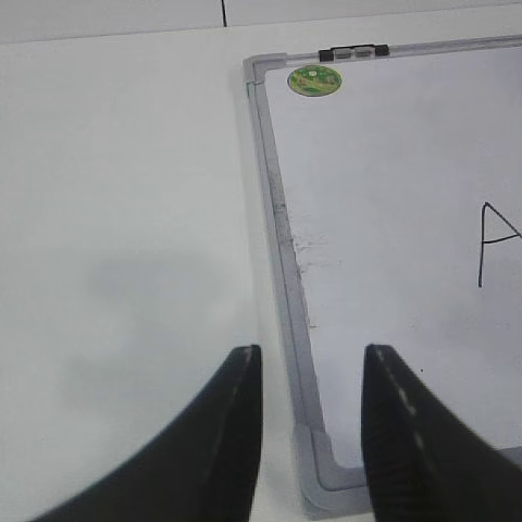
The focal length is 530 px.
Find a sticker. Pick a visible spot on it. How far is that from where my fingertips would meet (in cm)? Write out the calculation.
Where the fingertips would meet: pixel (312, 384), depth: about 12.0 cm
Sticker: pixel (310, 81), depth: about 54.2 cm
Ahead = object depth - fingertip depth = 54.2 - 12.0 = 42.2 cm
Right of the fingertips: about 0.6 cm
Down from the fingertips: about -19.6 cm
Distance = sqrt(ahead^2 + right^2 + down^2) = sqrt(42.2^2 + 0.6^2 + (-19.6)^2) = 46.5 cm
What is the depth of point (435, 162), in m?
0.463
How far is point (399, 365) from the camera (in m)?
0.103
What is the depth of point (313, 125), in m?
0.497
